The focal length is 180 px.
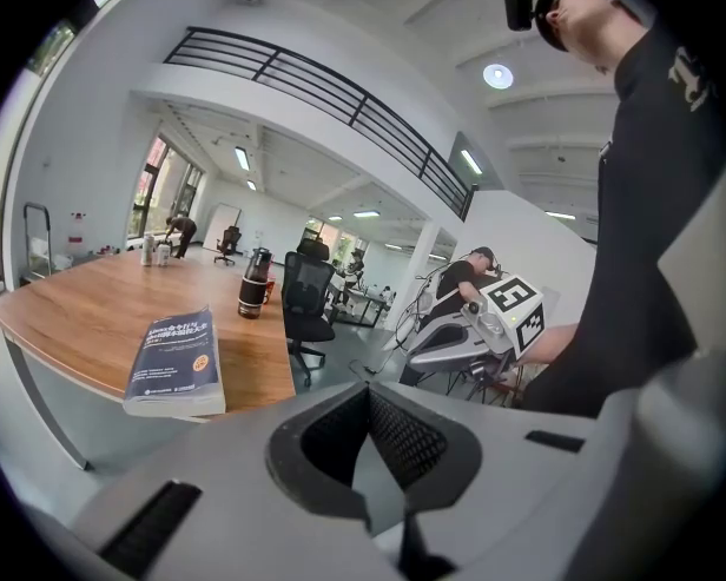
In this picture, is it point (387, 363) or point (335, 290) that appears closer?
point (387, 363)

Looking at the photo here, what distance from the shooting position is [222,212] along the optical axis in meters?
4.737

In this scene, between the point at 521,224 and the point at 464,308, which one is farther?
the point at 521,224

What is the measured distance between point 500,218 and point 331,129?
3432mm

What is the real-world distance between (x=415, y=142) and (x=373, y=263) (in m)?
3.413

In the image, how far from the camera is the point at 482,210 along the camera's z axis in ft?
10.862

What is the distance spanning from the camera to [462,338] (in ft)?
0.717

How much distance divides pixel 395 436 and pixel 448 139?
4.860 m

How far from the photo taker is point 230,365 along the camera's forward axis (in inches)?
13.90

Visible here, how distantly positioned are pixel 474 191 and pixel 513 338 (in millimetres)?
4932

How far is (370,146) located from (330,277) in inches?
80.95

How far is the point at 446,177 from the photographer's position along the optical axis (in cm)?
321.6

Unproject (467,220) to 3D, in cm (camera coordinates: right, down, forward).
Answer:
(238.9, -161.1, 360.1)

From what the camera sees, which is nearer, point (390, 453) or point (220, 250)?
point (390, 453)

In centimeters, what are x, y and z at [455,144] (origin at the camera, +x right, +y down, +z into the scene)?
(225.3, -361.2, 336.1)

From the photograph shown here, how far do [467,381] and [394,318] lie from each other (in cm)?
176.3

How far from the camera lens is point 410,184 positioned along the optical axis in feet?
8.924

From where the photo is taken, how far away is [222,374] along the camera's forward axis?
31.8 cm

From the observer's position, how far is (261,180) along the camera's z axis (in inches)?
176.76

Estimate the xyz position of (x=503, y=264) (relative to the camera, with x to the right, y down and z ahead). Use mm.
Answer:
(2551, -482, 2716)

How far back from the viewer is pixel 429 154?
283.1cm

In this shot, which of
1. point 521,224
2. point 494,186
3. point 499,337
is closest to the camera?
point 499,337

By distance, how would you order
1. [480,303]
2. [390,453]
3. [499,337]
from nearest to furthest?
[390,453]
[499,337]
[480,303]
